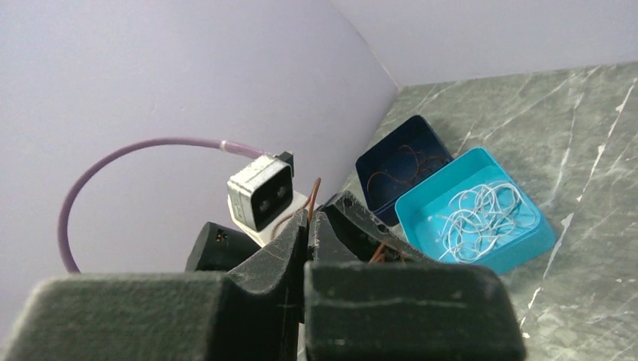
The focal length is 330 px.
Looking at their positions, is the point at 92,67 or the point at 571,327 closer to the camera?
the point at 571,327

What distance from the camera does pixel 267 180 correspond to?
0.23m

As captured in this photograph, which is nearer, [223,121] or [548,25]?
[548,25]

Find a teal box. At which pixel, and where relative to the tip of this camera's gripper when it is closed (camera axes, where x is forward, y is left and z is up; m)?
(527,247), offset (0.278, -0.272, -0.072)

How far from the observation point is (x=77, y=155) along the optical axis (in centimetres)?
57.2

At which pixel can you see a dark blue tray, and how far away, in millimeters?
(402,162), 737 millimeters

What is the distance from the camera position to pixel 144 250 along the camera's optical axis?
64.8 centimetres

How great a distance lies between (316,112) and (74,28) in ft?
1.60

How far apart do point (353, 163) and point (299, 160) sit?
16.5 centimetres

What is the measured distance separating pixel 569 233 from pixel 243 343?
20.26 inches

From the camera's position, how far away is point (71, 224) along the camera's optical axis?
579 mm

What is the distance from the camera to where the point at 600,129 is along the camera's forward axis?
18.67 inches

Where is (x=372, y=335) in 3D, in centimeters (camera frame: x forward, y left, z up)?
(3.0, -0.4, -1.4)

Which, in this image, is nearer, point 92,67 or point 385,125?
point 92,67

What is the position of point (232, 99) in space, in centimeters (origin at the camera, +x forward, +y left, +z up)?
(69.9, 19.7, 17.0)

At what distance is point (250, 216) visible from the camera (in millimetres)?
229

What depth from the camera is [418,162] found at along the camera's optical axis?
69.6 centimetres

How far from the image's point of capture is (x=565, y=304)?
0.39 meters

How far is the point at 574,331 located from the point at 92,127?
2.561 feet
